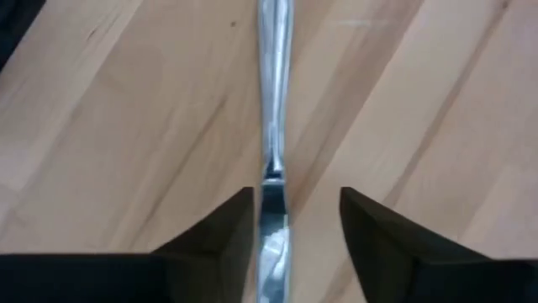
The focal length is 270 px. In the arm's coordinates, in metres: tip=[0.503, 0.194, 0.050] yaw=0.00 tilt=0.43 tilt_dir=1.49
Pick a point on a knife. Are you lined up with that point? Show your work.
Knife: pixel (271, 126)
Where the gripper would land: (286, 191)
Offset right in the picture ≈ -0.008 m
Offset up in the picture ≈ 0.035 m
Picture right, in the arm's axes = (cos(yaw), sin(yaw)) = (cos(0.00), sin(0.00)) = (1.000, 0.000)
Picture up, in the arm's axes = (-sin(yaw), cos(yaw)) = (0.000, 1.000)
Move = offset right × picture right + offset up × picture up = -0.008 × (1.000, 0.000) + 0.035 × (0.000, 1.000) = (-0.008, 0.035) m
New position = tip + move = (0.503, 0.194) + (-0.008, 0.035) = (0.495, 0.229) m
Length of the move = √((-0.008)² + 0.035²) = 0.036 m
Lined up (within 0.02 m)? 0.036 ≥ 0.02, so no
